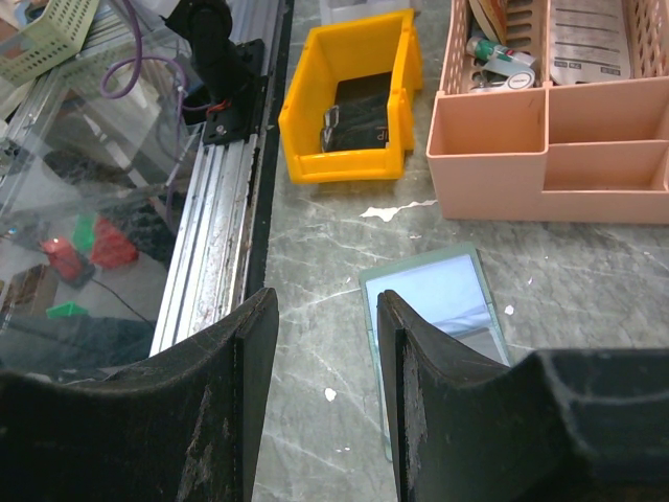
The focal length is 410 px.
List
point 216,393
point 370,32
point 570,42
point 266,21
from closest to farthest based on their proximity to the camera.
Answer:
point 216,393, point 570,42, point 370,32, point 266,21

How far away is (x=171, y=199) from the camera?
55.4cm

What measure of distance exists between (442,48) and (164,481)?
1.734 ft

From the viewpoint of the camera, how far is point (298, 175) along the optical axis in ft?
1.388

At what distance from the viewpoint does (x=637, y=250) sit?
313 millimetres

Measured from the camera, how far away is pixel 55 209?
0.640m

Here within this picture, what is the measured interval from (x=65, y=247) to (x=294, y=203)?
376 millimetres

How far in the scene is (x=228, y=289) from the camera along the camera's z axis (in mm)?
425

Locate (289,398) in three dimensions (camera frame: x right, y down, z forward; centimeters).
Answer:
(-4.5, 12.8, 34.8)

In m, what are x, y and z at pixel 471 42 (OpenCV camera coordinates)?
(0.141, -0.223, 0.443)

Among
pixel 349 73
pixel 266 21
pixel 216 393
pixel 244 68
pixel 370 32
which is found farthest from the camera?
pixel 266 21

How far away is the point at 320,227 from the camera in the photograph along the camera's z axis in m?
0.424

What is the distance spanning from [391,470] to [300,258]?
0.676 ft

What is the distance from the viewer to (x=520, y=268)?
1.104ft

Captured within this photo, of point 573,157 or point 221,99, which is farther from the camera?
point 221,99

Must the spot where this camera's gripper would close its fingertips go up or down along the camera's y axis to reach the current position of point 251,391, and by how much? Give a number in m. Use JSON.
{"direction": "down", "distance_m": 0.025}

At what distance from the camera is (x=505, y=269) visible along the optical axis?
34.0 centimetres

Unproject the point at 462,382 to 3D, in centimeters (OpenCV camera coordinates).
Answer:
(1.8, 2.0, 6.1)

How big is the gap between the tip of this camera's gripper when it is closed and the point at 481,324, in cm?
20.6

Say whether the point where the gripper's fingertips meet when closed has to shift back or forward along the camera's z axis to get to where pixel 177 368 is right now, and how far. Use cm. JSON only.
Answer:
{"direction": "back", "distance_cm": 6.9}

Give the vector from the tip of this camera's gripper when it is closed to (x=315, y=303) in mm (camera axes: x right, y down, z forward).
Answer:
(-22, 35, 235)

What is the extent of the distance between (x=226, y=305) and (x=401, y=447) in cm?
33.5

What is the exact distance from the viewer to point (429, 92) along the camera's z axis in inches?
18.20

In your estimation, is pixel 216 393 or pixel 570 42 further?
pixel 570 42

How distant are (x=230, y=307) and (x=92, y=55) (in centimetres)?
71.5

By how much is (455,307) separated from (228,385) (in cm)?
26.0

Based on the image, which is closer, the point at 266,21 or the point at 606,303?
the point at 606,303
